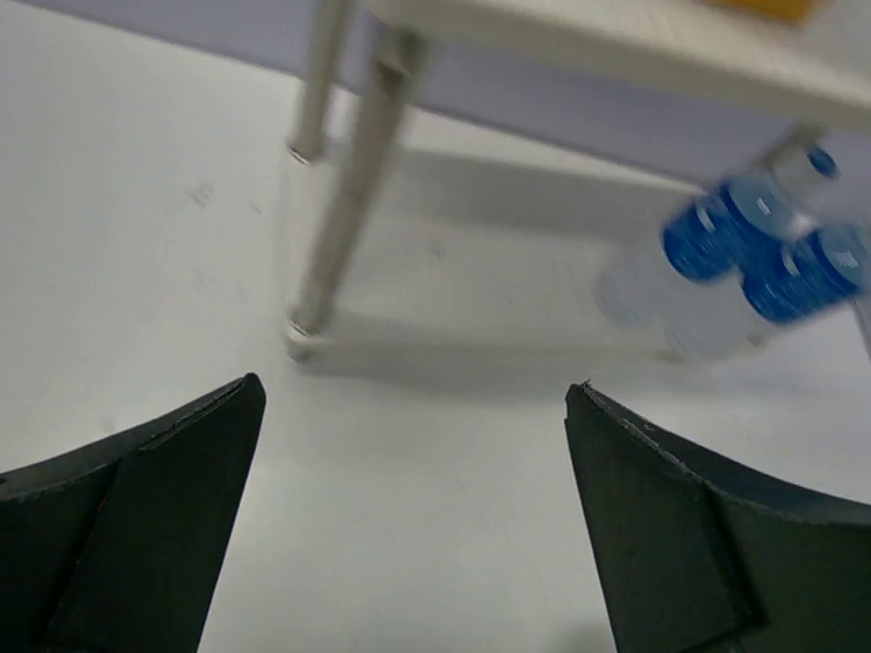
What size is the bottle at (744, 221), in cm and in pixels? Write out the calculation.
Actual size ≈ 20.7 cm
Edges: (607, 317), (832, 160)
Size in the image = √((832 − 607)² + (317 − 160)²) = 274 px
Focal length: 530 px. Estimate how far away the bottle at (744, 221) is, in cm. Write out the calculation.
Depth = focal length × actual size / size in the image = 530 × 20.7 / 274 = 40.0 cm
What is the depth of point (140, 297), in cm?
42.9
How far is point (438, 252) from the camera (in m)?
0.465
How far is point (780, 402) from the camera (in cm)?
62.8
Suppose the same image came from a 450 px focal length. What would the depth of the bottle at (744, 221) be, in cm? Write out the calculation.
Depth = focal length × actual size / size in the image = 450 × 20.7 / 274 = 34.0 cm
